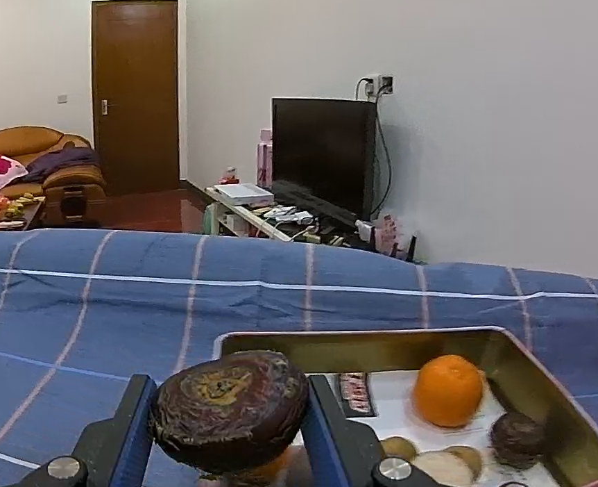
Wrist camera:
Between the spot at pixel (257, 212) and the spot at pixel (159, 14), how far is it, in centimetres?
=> 311.2 cm.
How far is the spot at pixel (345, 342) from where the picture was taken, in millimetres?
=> 264 mm.
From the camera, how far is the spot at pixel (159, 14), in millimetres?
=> 3810 mm.
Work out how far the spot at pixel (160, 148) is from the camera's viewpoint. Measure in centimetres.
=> 422.6 cm.
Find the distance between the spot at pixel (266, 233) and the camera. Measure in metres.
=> 1.808 m.
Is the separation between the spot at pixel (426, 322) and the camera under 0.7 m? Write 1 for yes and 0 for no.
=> 1
